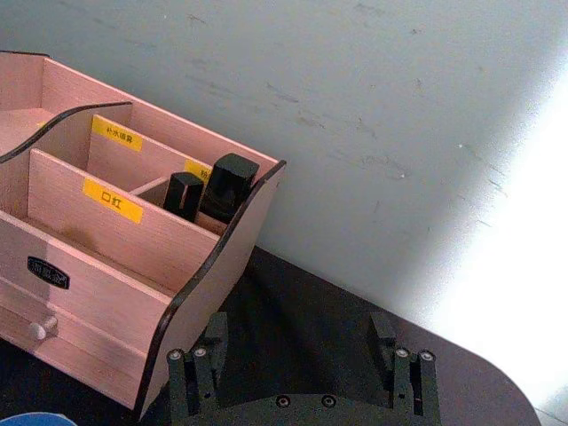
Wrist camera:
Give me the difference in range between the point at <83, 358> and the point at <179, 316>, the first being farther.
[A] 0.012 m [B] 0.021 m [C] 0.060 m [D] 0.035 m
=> D
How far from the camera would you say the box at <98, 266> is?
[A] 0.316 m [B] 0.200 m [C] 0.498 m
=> B
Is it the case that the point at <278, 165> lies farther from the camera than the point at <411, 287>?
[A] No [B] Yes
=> A
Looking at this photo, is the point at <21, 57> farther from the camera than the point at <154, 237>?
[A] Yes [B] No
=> A
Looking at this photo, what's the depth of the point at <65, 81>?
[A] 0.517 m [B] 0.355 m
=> B
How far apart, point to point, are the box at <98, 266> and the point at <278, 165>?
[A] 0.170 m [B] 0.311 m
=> A
